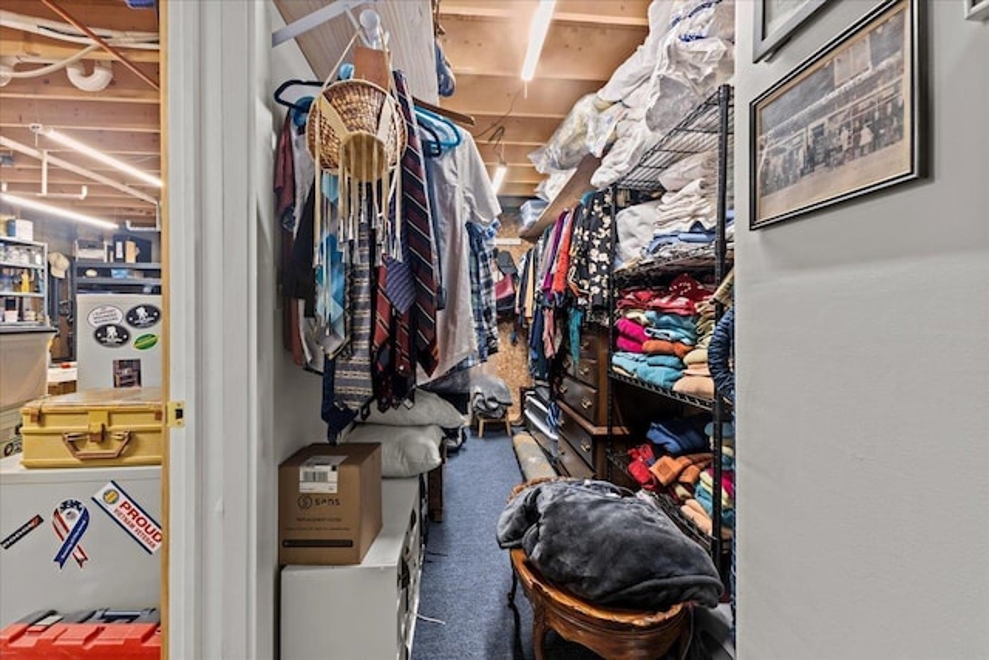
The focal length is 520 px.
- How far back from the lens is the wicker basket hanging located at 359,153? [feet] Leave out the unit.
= 4
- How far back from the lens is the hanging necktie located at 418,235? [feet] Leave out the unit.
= 4
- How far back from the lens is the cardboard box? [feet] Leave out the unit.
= 4
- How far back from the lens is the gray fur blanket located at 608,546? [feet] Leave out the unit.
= 5
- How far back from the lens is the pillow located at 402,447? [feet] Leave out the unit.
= 6
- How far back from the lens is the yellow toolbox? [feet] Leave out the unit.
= 5
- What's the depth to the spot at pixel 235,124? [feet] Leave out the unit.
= 4
